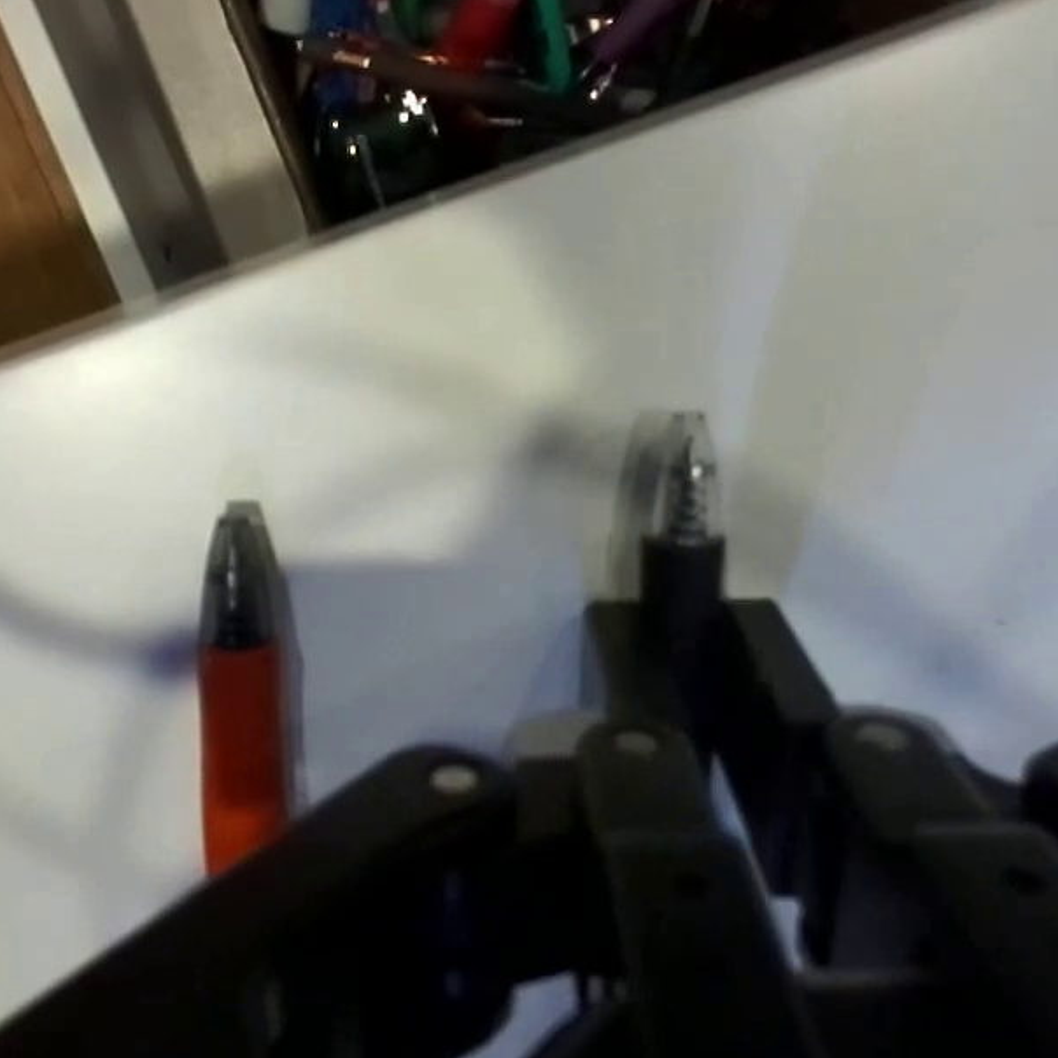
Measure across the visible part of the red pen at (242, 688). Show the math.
Physical size ≈ 1.0 cm
Endpoints: (199, 691), (284, 687)
Apparent size = √((284 - 199)² + (691 - 687)²) = 85 px
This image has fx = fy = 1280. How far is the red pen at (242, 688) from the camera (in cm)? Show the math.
Depth = focal length · physical size / apparent size = 1280 · 1.0 / 85 = 15.1 cm
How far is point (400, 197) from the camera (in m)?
0.46
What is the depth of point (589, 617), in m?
0.16
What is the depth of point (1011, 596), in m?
0.18
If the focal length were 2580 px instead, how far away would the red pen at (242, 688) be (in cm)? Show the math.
Depth = focal length · physical size / apparent size = 2580 · 1.0 / 85 = 30.4 cm
